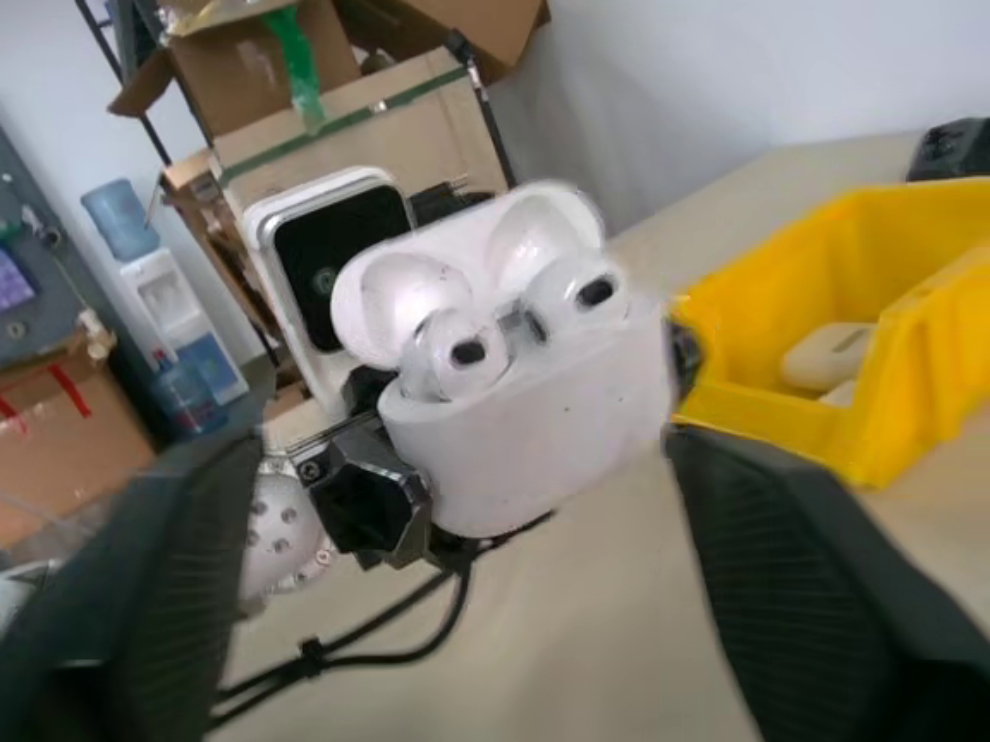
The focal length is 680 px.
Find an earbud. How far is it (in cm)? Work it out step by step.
Pixel: (458, 352)
Edge pixels: (455, 310), (455, 399)
Apparent size = 399 - 310 = 89 px
Real size ≈ 1.7 cm
Distance = focal length * real size / apparent size = 680 * 1.7 / 89 = 13.0 cm
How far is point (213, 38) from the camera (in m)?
0.933
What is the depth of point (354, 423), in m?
0.189
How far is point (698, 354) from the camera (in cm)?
16.4
